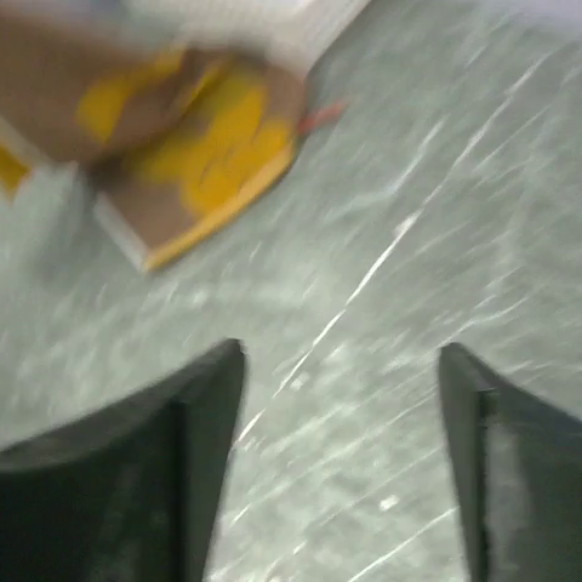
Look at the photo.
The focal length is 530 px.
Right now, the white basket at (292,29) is 450 millimeters from the gripper tips.
